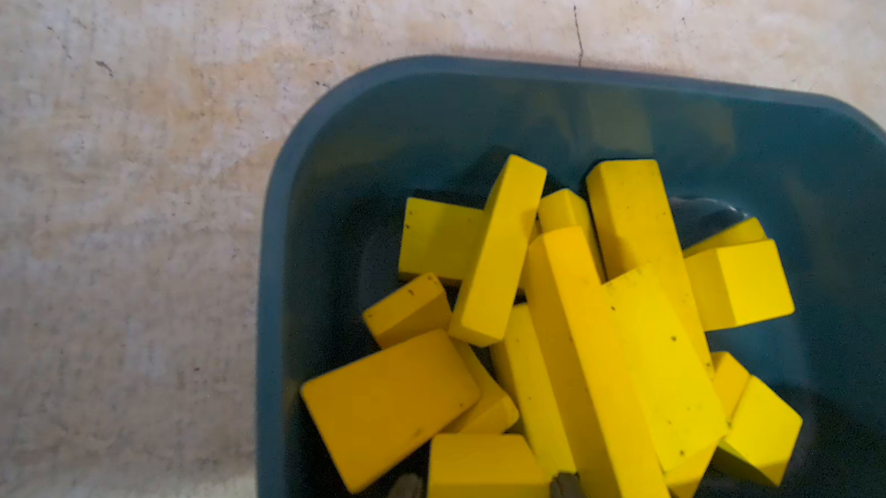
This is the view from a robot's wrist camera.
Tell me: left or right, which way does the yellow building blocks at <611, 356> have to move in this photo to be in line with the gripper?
left
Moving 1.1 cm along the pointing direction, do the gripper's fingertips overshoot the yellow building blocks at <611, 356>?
no
